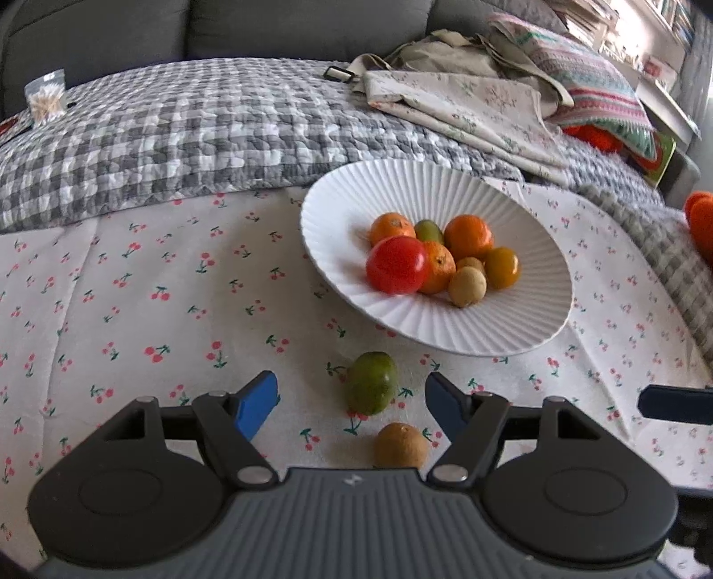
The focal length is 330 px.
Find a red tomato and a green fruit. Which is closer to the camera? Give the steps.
Red tomato: at (397, 264), depth ≈ 19.2 cm
Green fruit: at (372, 377), depth ≈ 17.1 cm
Compare the depths: 17.1 < 19.2
Closer: green fruit
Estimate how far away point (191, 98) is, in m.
0.294
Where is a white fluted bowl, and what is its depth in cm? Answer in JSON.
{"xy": [518, 318], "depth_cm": 20.4}
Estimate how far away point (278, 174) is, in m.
0.289
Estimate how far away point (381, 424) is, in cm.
17.5
